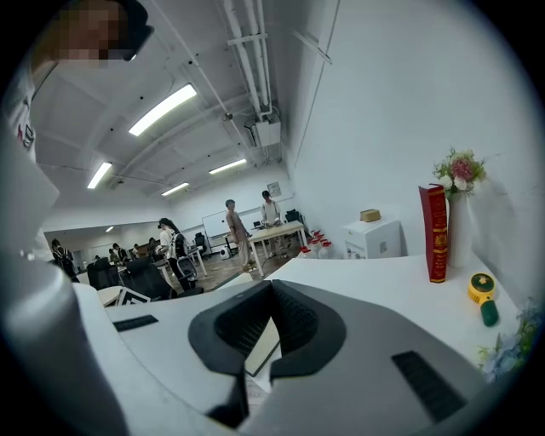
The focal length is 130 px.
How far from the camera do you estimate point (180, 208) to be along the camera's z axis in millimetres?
5343

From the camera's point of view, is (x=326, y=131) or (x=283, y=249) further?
(x=283, y=249)

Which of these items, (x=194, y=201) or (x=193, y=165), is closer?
(x=193, y=165)

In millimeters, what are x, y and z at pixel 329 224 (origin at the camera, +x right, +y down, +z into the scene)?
(978, 143, 2062)

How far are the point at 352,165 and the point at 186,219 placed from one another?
6.404 meters

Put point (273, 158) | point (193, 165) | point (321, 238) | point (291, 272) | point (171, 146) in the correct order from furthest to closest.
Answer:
point (273, 158) > point (193, 165) > point (171, 146) > point (321, 238) > point (291, 272)

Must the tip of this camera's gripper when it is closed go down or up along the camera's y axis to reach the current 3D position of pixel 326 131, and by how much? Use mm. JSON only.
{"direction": "up", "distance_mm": 987}

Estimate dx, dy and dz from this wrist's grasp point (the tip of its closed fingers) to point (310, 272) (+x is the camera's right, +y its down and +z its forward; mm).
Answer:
(198, 226, 478)

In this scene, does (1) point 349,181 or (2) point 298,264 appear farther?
(1) point 349,181

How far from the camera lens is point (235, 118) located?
258.6 centimetres

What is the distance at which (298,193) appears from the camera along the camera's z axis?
4144 millimetres

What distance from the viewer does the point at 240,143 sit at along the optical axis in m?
3.828

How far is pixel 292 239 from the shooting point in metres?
4.573

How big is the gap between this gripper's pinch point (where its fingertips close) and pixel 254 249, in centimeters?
234.7

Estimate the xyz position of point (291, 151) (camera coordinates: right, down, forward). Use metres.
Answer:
(0.543, -1.723, 3.187)

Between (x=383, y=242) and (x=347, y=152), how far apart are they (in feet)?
2.719

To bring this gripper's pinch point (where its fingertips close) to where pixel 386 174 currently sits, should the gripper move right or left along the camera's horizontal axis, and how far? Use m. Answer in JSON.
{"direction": "right", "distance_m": 0.741}

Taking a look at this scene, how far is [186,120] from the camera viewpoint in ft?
6.912

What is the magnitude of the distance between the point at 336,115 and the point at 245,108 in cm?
224.5

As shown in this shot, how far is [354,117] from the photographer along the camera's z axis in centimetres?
70.9

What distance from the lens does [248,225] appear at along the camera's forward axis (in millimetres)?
5381

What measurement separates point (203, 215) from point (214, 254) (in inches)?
71.98

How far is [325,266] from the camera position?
1.944ft

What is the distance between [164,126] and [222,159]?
95.69 inches

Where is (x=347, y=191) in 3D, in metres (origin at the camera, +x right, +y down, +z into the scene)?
(0.797, -0.261, 1.228)

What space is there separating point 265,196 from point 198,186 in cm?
373.9

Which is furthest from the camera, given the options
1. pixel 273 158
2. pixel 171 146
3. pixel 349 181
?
pixel 273 158
